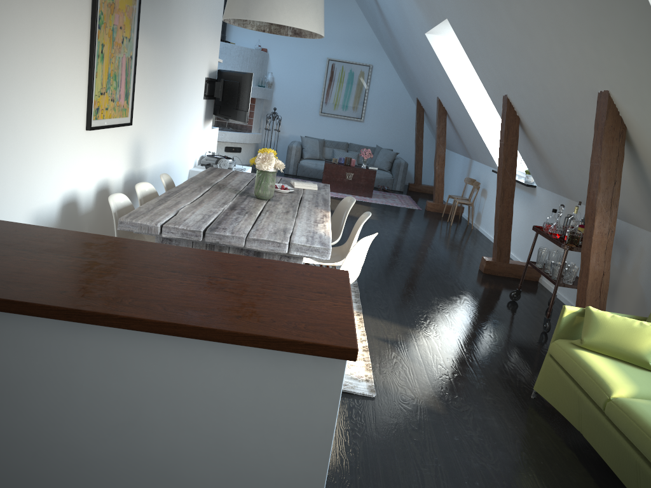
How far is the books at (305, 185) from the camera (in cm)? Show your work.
Edges: (291, 184), (317, 186)
True size ≈ 23.4 cm
Size in pixels = √((317 − 291)² + (186 − 184)²) = 26 px
Focal length ≈ 560 px
Depth = focal length × true size ÷ size in pixels = 560 × 23.4 ÷ 26 = 504.0 cm
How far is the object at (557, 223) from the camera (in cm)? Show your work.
Edges: (564, 205), (550, 235)
True size ≈ 28.0 cm
Size in pixels = √((564 − 550)² + (235 − 205)²) = 33 px
Depth = focal length × true size ÷ size in pixels = 560 × 28.0 ÷ 33 = 475.2 cm
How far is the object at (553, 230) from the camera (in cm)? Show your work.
Edges: (542, 229), (562, 229)
True size ≈ 17.2 cm
Size in pixels = 562 − 542 = 20 px
Depth = focal length × true size ÷ size in pixels = 560 × 17.2 ÷ 20 = 481.6 cm
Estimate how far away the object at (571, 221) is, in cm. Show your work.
Edges: (578, 202), (567, 243)
True size ≈ 35.4 cm
Size in pixels = √((578 − 567)² + (243 − 202)²) = 42 px
Depth = focal length × true size ÷ size in pixels = 560 × 35.4 ÷ 42 = 472.0 cm
